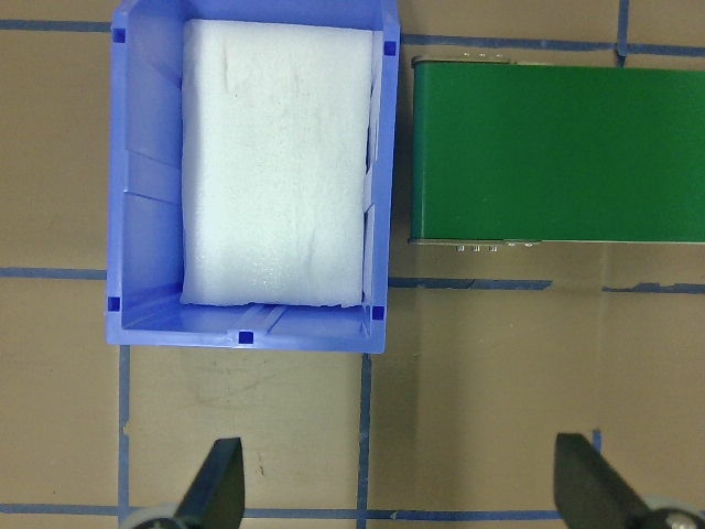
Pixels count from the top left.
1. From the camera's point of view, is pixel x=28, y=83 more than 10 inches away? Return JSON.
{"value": true}
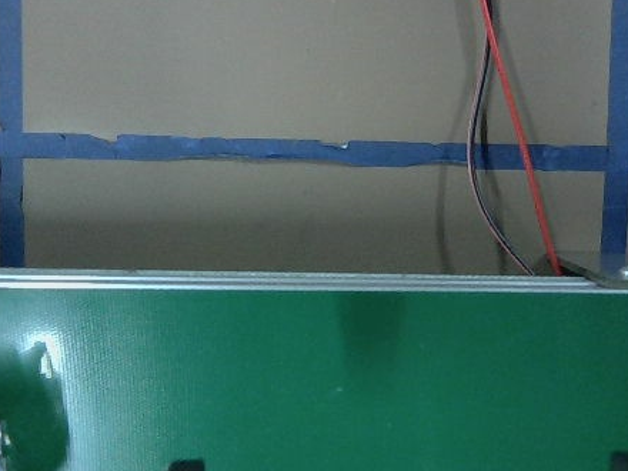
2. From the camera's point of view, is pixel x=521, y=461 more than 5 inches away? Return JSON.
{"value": true}
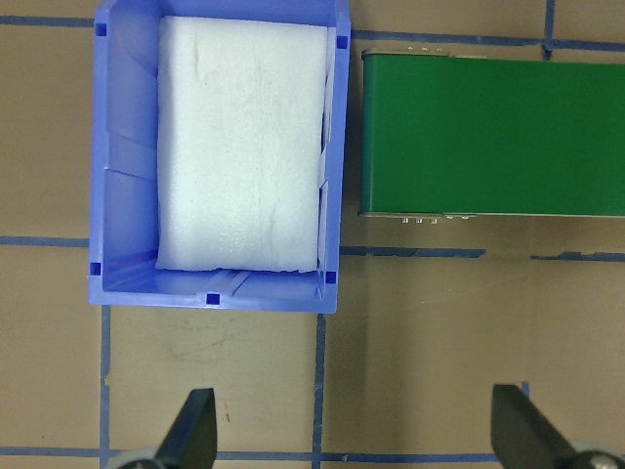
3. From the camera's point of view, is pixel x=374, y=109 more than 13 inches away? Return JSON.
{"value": true}
